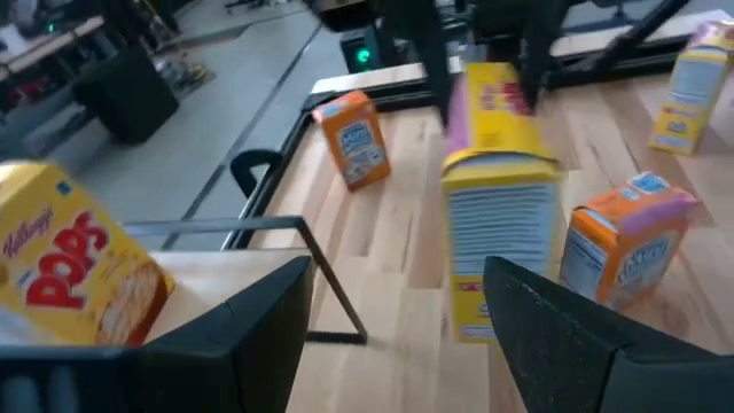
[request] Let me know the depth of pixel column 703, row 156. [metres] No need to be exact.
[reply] approximately 0.43m
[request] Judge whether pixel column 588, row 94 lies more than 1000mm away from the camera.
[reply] no
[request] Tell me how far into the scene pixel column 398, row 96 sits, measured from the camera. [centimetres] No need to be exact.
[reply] approximately 69cm
